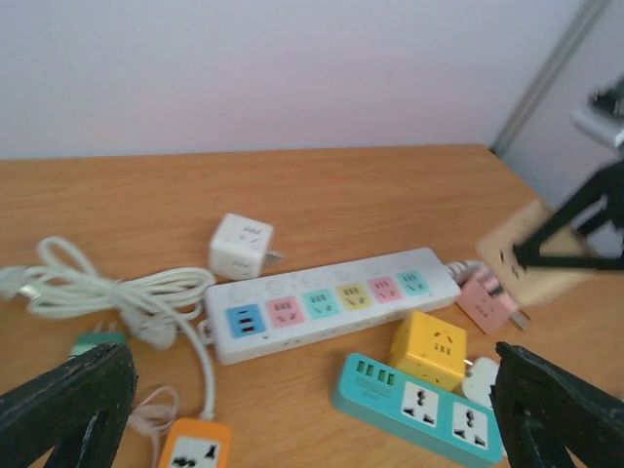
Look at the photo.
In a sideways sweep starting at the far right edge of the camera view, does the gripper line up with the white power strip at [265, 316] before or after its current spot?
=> after
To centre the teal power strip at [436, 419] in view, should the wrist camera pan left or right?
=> right
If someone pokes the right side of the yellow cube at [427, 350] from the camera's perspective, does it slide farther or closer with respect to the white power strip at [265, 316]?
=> closer
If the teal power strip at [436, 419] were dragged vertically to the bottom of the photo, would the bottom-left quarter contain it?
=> no
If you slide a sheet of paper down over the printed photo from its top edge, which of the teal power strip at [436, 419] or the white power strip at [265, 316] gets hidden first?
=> the white power strip
